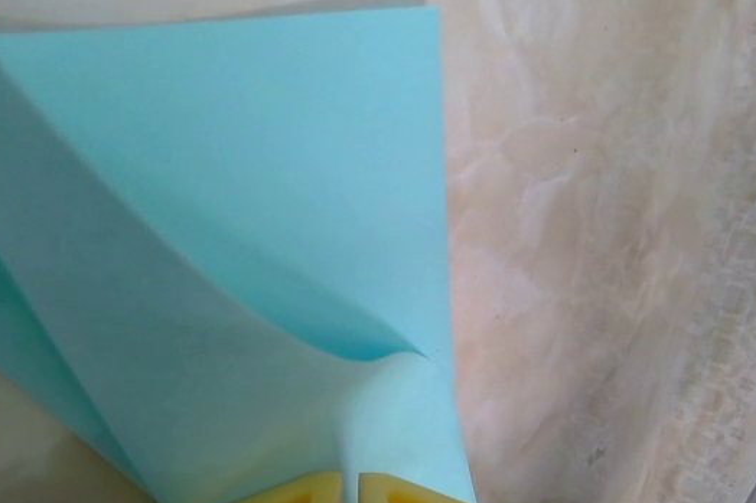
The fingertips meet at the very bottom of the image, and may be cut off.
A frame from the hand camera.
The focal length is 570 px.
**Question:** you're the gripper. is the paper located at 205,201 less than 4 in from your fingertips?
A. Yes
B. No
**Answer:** A

